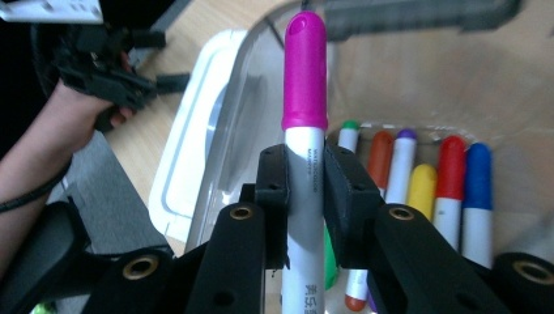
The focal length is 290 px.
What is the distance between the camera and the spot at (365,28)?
It's roughly 15.8 cm from the lens.
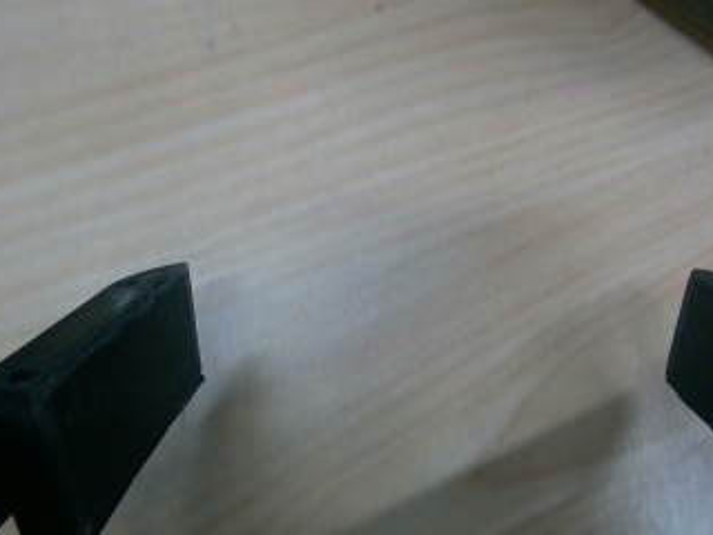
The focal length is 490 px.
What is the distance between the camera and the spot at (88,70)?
It's roughly 15.2 cm from the lens.
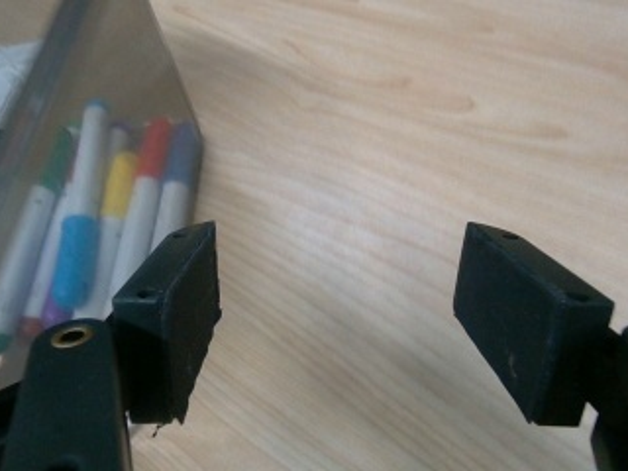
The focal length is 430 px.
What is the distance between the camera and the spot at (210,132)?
It's roughly 27.2 cm from the lens.
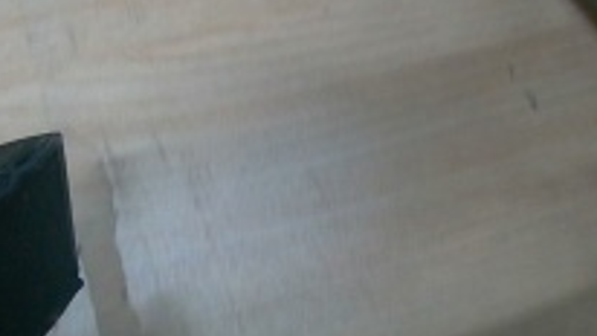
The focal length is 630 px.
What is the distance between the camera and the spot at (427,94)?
It's roughly 13.7 cm from the lens.
